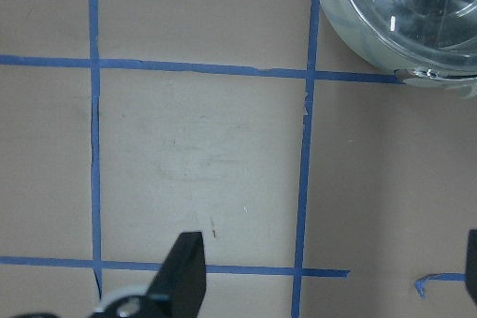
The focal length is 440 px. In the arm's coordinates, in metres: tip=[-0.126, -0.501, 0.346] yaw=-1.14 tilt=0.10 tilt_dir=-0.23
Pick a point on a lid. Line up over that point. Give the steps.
Lid: pixel (450, 7)
Going straight down, the gripper lands at: (302, 131)
Offset right in the picture ≈ 0.148 m
Offset up in the picture ≈ 0.127 m
Picture right, in the arm's axes = (cos(yaw), sin(yaw)) = (cos(-1.14), sin(-1.14)) = (0.418, -0.909)
Picture up, in the arm's axes = (-sin(yaw), cos(yaw)) = (0.909, 0.418)
Move = offset right · picture right + offset up · picture up = 0.148 · (0.418, -0.909) + 0.127 · (0.909, 0.418) = (0.177, -0.081) m
Target = tip + move = (-0.126, -0.501) + (0.177, -0.081) = (0.051, -0.582) m
Distance to move = √(0.177² + (-0.081)²) = 0.195 m
Lined up to begin with (within 0.02 m)? 0.195 ≥ 0.02, so no
